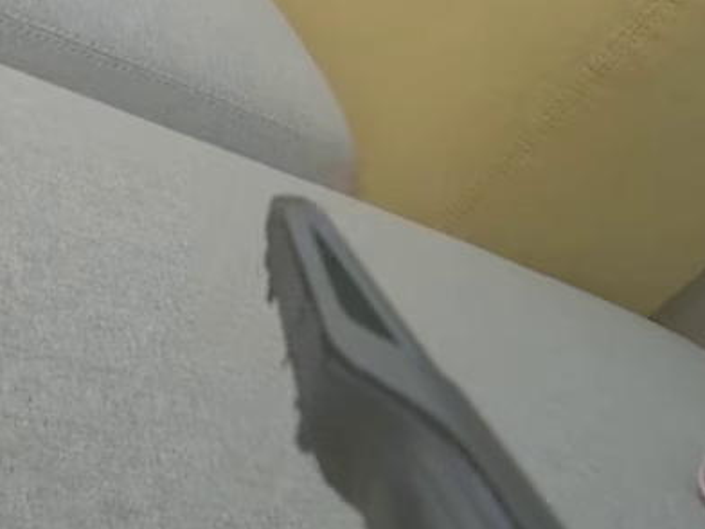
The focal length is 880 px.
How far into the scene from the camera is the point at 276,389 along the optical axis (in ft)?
0.985

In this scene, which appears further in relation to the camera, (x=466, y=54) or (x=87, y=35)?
(x=466, y=54)

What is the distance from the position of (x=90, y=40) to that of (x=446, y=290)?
26.7 centimetres

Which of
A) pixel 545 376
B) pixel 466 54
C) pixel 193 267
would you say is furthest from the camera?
pixel 466 54

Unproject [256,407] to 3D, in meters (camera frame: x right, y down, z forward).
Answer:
(-0.030, 0.045, 0.286)

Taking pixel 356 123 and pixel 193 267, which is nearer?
pixel 193 267

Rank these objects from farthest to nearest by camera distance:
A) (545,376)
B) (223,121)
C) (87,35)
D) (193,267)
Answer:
(223,121), (87,35), (545,376), (193,267)

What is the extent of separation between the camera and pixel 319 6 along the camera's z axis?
878mm

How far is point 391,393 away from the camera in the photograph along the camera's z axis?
0.082 m

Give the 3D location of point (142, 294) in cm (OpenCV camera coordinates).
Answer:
(-6.8, 1.1, 29.2)

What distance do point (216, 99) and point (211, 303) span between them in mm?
324

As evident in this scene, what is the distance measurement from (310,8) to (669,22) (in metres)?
0.346

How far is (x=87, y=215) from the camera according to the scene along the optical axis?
12.09 inches

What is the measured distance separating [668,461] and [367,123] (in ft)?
1.325

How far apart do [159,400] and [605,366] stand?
13.08 inches

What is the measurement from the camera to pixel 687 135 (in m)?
0.736

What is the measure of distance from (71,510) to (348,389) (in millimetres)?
151

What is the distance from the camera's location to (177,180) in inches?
14.92

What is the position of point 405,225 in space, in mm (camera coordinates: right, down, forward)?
(28, -23, 528)

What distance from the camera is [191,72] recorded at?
0.598 metres

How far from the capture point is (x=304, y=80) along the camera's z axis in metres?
0.725

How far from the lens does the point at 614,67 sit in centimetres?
68.4

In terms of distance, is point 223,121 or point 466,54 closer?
point 223,121
